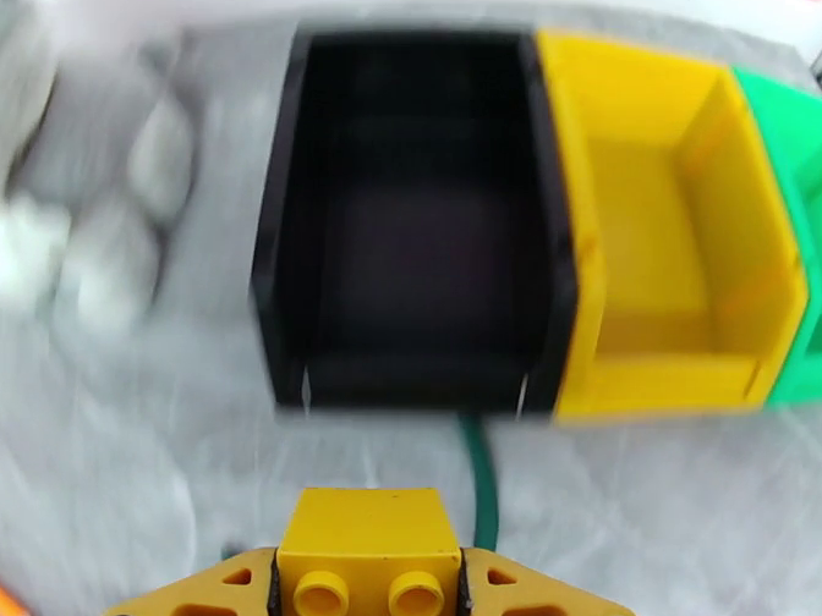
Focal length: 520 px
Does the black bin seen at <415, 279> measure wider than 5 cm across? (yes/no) Yes.
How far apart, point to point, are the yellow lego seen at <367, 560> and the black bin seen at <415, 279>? 19.8 cm.
